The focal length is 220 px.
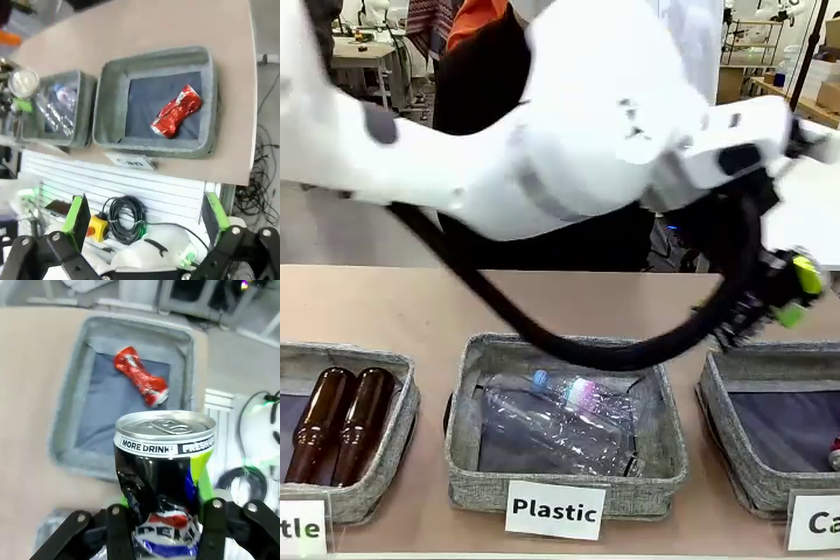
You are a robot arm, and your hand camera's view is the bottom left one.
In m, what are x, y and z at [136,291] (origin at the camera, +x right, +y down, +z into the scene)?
(-0.008, -0.938, 1.459)

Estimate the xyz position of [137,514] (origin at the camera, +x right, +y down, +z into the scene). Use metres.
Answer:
(-0.001, 0.047, 0.106)

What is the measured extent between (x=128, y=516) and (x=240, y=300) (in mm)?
1638

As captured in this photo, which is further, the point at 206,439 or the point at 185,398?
the point at 185,398

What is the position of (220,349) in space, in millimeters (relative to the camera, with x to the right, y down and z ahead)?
(592, -511, 1523)

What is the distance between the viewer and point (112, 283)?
1.609m

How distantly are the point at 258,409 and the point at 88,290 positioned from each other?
61.84 inches

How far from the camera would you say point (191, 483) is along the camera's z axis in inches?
3.98

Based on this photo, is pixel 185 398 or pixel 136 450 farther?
pixel 185 398

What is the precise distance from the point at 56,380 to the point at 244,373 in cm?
142.0

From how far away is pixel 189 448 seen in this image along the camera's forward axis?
0.098 m

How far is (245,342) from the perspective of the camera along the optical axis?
158.3cm

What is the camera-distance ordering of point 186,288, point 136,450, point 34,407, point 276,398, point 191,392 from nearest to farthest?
point 136,450, point 191,392, point 34,407, point 276,398, point 186,288

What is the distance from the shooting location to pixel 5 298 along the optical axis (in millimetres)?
1520

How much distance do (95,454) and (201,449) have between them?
0.321 metres

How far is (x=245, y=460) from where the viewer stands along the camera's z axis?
1.844 feet

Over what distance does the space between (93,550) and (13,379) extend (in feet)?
1.453

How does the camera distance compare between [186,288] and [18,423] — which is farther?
[186,288]

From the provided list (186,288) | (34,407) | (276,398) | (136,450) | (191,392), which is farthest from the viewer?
(186,288)

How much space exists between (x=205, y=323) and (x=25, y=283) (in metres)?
1.614

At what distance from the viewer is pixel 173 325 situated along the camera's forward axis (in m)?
0.405

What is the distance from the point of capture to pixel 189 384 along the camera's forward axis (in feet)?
1.284

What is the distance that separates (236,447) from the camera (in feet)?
1.930
